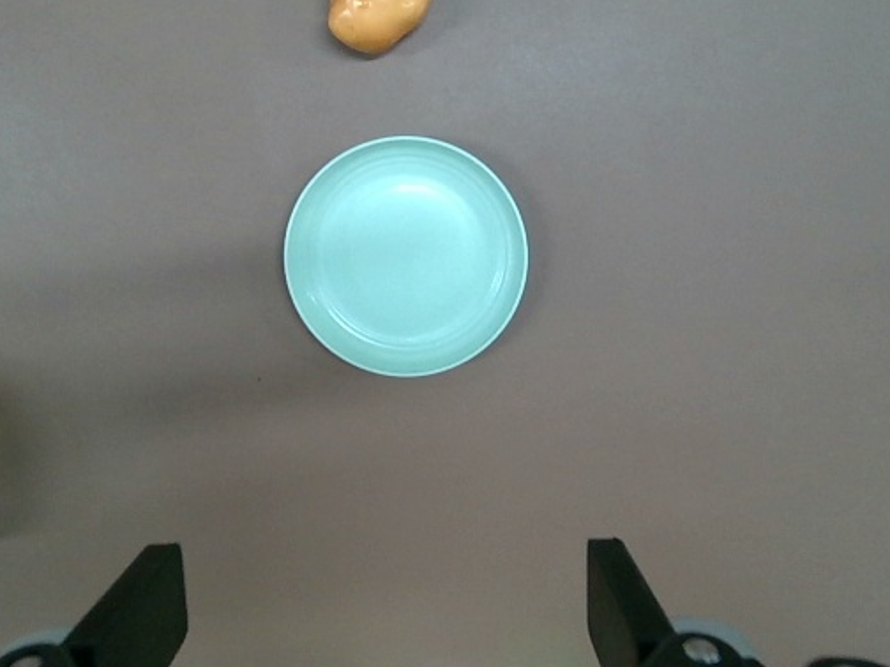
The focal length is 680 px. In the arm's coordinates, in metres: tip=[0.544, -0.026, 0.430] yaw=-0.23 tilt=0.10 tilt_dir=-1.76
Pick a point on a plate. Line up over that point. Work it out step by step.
Plate: pixel (405, 254)
Going straight down, the gripper lands at: (422, 249)
Offset right in the picture ≈ -0.015 m
Offset up in the picture ≈ -0.005 m
Picture right, in the arm's axes = (cos(yaw), sin(yaw)) = (cos(-0.23), sin(-0.23)) = (0.974, -0.228)
Picture up, in the arm's axes = (-sin(yaw), cos(yaw)) = (0.228, 0.974)
Move = offset right · picture right + offset up · picture up = -0.015 · (0.974, -0.228) + (-0.005) · (0.228, 0.974) = (-0.016, -0.001) m
Target = tip + move = (0.544, -0.026) + (-0.016, -0.001) = (0.528, -0.027) m
Distance to move = √((-0.016)² + (-0.001)²) = 0.016 m
Already lined up (within 0.02 m)? 0.016 < 0.02, so yes
